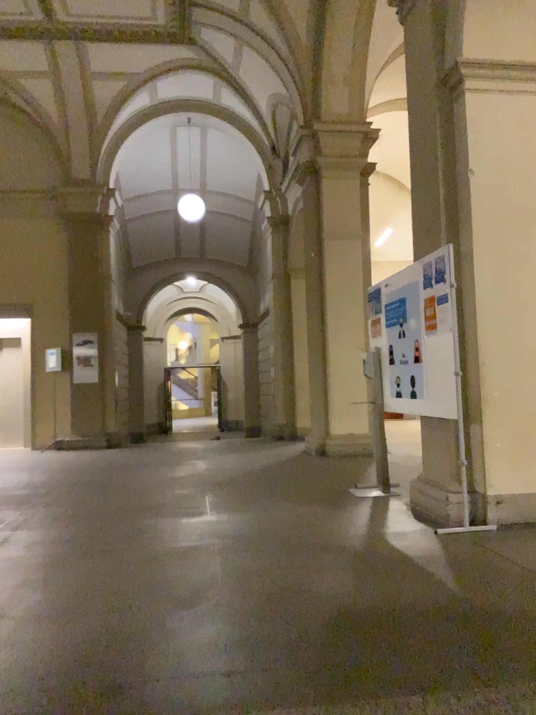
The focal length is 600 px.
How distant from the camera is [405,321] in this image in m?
4.80

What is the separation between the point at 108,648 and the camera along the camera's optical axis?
230 cm

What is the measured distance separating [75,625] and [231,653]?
0.76 m

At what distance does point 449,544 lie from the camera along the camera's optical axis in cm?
356

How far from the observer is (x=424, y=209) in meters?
4.55

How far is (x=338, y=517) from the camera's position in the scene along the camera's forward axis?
14.2ft

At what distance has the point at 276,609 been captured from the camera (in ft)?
8.60

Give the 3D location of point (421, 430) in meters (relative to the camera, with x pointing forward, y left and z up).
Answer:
(4.43, -1.15, -0.60)

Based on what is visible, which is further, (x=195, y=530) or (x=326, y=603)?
(x=195, y=530)

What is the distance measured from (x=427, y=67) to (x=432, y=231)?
1.28 meters

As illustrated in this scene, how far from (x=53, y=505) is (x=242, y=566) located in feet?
7.81

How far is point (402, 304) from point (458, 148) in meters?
1.25

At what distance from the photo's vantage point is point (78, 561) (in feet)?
11.3

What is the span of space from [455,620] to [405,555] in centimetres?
91

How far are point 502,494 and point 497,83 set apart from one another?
9.42 ft

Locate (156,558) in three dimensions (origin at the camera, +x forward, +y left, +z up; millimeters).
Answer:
(3441, 638, -1205)

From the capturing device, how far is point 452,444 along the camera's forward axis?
4207 millimetres

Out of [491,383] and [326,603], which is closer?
[326,603]

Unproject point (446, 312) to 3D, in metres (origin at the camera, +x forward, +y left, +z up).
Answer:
(4.05, -1.22, 0.25)

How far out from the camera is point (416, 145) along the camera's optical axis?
15.4 ft
